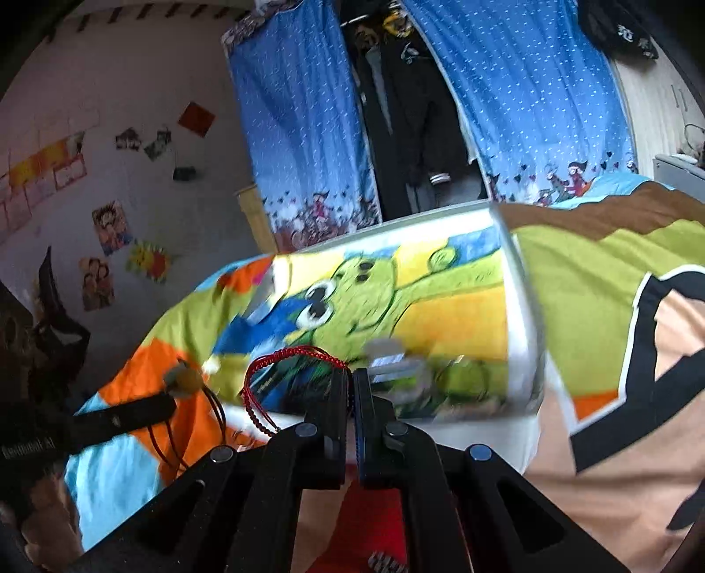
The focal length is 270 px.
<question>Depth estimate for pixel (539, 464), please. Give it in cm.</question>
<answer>Depth: 14.5 cm.</answer>
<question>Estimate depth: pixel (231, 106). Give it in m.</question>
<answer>2.028 m.</answer>
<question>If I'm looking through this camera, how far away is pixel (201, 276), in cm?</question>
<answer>I'd estimate 204.3 cm.</answer>
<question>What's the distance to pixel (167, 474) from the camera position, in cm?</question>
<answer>Around 22.0 cm.</answer>
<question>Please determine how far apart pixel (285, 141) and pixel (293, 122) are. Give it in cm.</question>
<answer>That's roughly 10.6 cm.</answer>
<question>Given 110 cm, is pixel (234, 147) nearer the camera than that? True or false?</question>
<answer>False.</answer>
